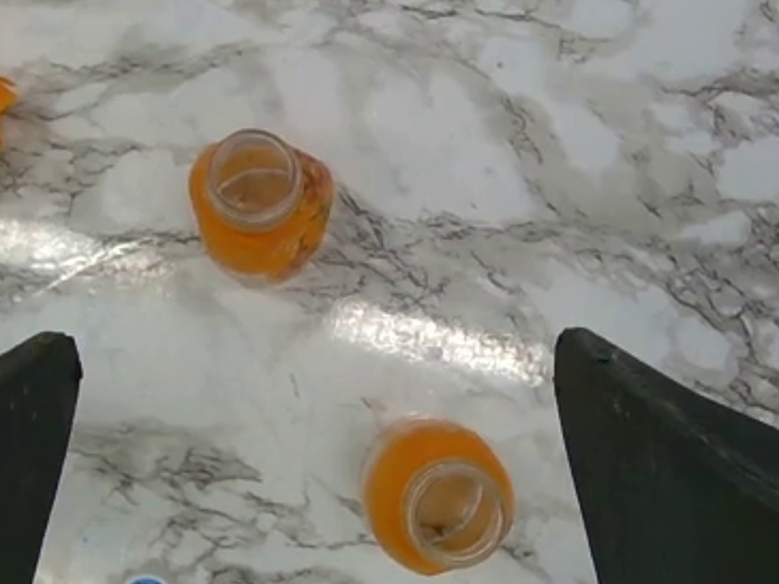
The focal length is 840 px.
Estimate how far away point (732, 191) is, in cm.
45.7
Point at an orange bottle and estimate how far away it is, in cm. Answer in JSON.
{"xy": [437, 488], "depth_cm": 33.0}
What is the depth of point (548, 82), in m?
0.462
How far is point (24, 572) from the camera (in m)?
0.126
